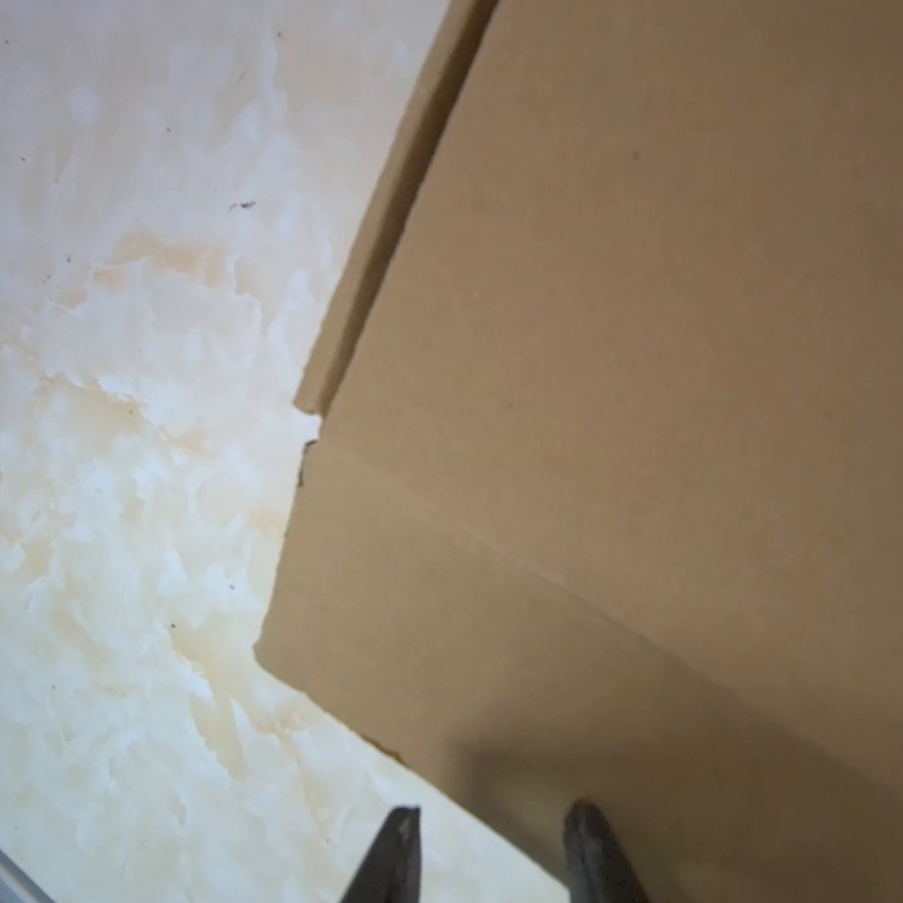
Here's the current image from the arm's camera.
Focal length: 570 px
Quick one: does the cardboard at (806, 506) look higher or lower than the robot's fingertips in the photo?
higher

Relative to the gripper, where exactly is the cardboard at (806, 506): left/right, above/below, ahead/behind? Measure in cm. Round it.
right 4, up 5, forward 1

